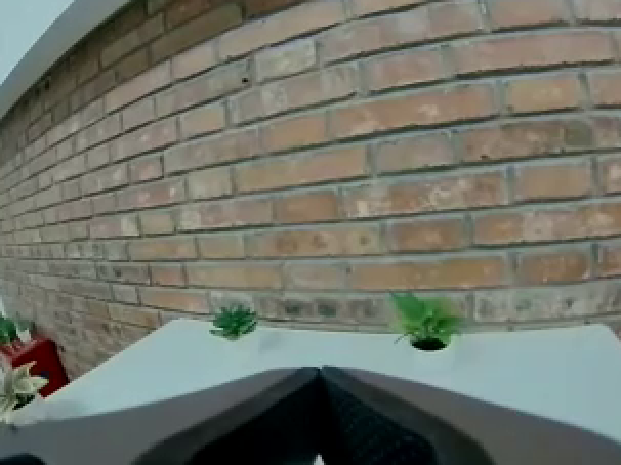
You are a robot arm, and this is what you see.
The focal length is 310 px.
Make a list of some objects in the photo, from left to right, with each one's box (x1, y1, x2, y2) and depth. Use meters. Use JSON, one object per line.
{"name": "green potted plant", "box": [211, 305, 258, 344], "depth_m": 0.430}
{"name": "green potted plant", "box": [391, 293, 461, 367], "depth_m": 0.339}

